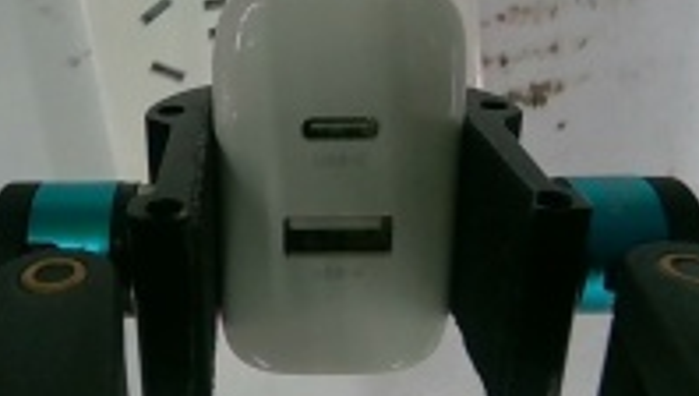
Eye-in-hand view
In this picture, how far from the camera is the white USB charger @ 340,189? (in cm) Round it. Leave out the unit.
10
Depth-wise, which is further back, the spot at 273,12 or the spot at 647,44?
spot at 647,44
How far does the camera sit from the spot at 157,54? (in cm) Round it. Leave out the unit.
16
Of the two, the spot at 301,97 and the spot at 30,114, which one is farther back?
spot at 30,114
